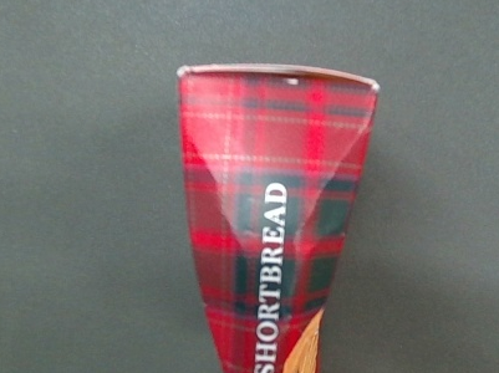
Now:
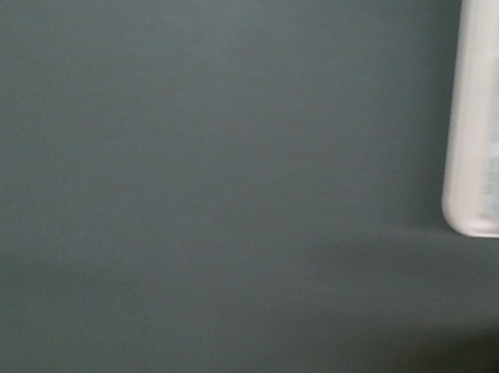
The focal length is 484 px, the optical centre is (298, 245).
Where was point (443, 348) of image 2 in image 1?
out of view
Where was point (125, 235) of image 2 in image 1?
out of view
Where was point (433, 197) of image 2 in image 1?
out of view
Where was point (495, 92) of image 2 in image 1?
out of view
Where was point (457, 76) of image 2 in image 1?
out of view
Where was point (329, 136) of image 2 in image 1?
out of view
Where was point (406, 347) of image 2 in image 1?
out of view
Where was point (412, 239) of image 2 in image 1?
out of view
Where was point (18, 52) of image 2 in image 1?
out of view
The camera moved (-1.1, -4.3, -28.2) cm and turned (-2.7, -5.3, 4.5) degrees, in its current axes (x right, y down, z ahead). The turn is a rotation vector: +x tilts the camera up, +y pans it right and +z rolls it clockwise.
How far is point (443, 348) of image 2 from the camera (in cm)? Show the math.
Same point in image 1: out of view, so can't triangulate
Depth ≈ 50.2 cm
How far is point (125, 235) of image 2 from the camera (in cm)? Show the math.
Same point in image 1: out of view, so can't triangulate
Depth ≈ 49.0 cm
